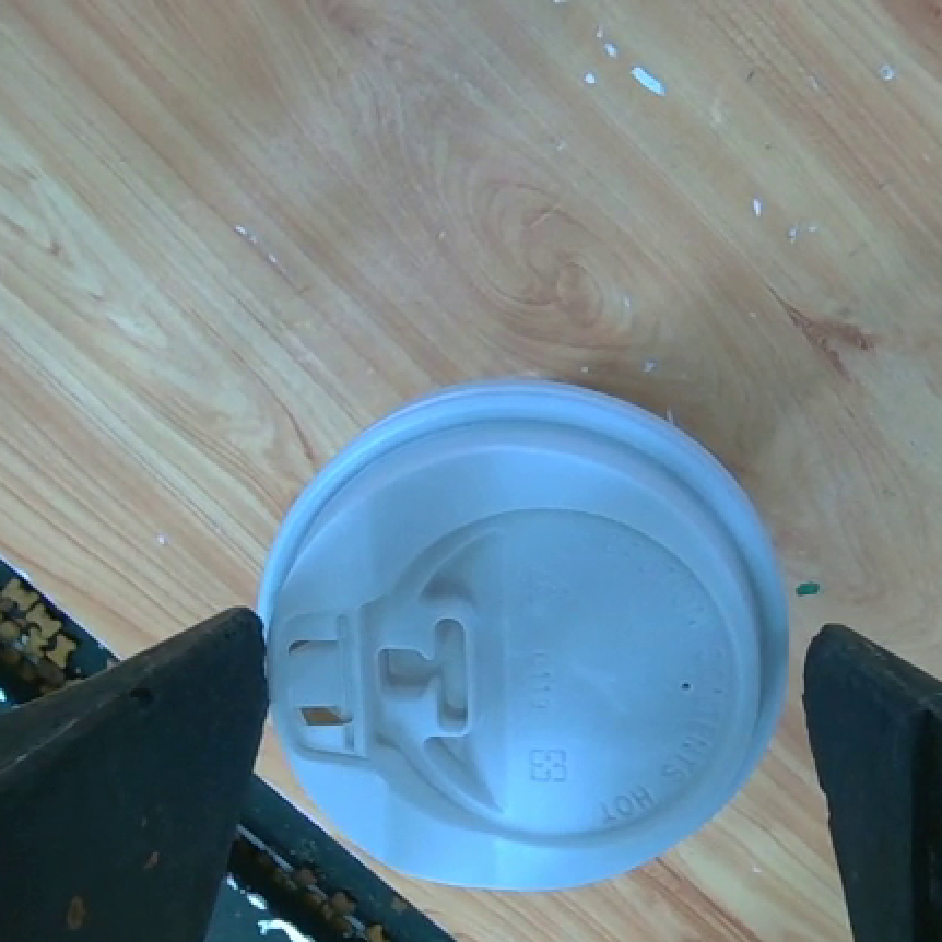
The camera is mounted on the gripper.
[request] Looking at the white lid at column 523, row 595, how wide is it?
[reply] Measured across, the white lid at column 523, row 595 comes to 81 millimeters.
